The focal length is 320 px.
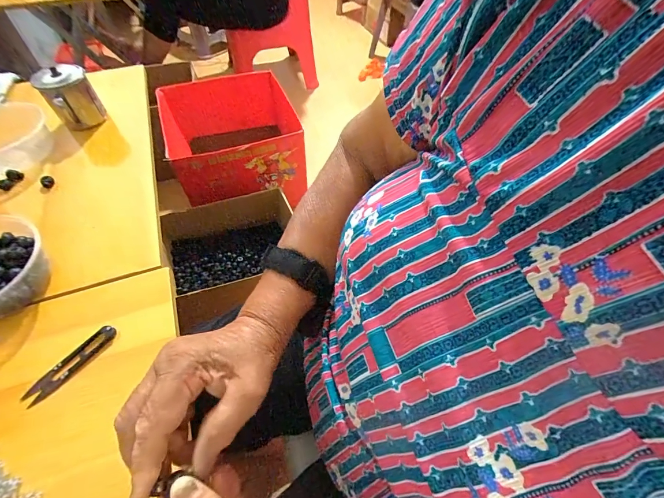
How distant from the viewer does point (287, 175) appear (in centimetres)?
96.9

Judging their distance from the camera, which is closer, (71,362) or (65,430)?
(65,430)

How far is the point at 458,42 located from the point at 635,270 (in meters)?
0.138

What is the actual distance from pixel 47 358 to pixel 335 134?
5.745 feet

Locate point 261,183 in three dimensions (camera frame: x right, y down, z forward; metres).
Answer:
(-0.207, -0.194, 0.952)

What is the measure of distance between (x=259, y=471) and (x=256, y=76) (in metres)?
1.105

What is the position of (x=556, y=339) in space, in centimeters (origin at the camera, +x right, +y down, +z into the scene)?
(9.5, 3.8, 13.7)

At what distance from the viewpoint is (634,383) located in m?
0.114

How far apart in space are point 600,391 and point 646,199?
0.072m

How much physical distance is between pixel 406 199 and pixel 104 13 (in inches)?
96.33

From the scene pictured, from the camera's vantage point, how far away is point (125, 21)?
1.925m

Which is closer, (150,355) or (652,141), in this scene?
(652,141)

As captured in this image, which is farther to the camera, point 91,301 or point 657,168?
point 91,301

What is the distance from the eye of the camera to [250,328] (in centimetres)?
26.5

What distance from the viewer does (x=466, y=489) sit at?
16.0cm

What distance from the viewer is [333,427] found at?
27.5 cm

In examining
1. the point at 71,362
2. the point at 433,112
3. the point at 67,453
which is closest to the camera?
the point at 433,112

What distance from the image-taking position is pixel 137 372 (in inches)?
14.52

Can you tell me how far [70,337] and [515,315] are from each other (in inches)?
18.50

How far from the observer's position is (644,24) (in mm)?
110

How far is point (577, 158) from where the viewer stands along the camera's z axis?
12.2 centimetres

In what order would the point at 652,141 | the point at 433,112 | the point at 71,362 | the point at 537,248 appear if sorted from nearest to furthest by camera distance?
the point at 652,141 < the point at 537,248 < the point at 433,112 < the point at 71,362

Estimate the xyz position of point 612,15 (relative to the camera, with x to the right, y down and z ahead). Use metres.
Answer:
(0.101, -0.084, 0.116)
